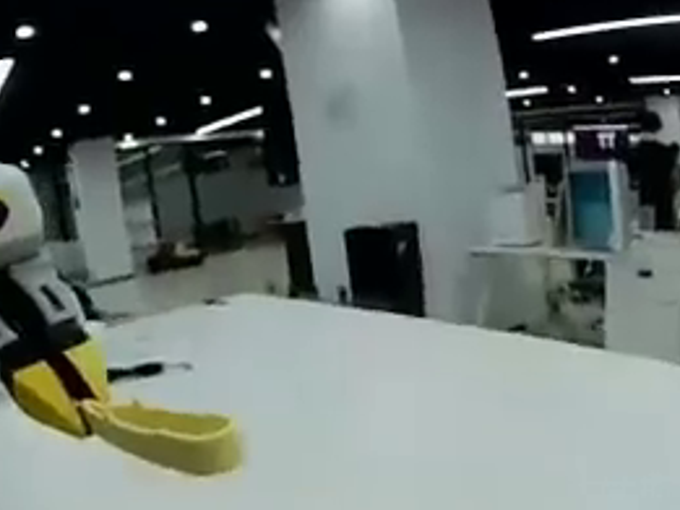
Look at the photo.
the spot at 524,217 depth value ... 2695 millimeters
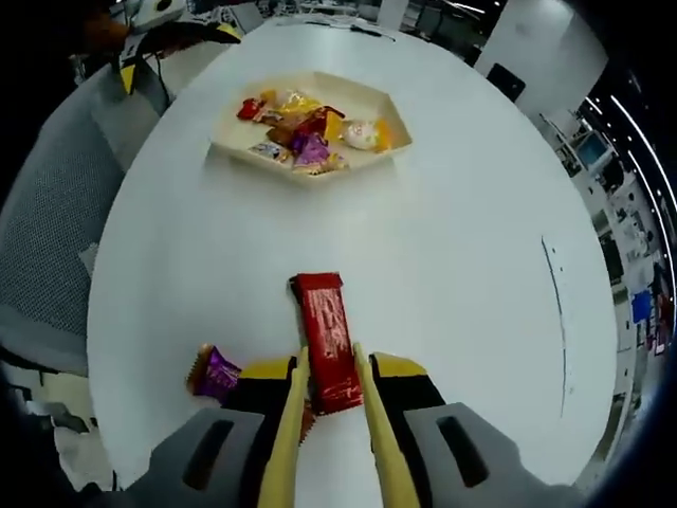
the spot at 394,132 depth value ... 213 millimeters
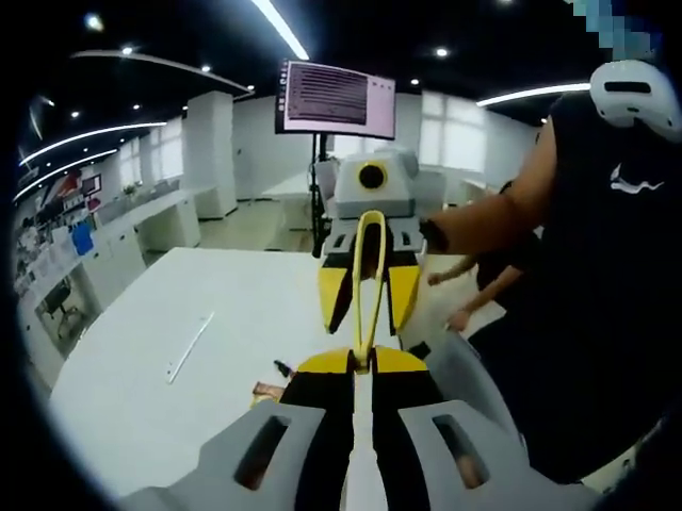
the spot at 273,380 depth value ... 439 millimeters
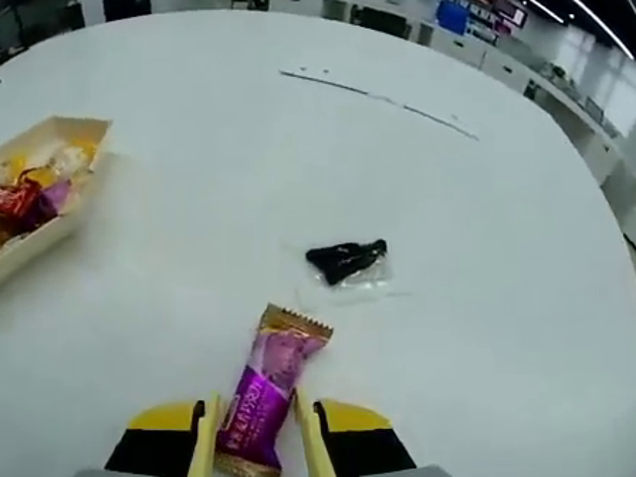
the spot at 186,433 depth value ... 66 millimeters
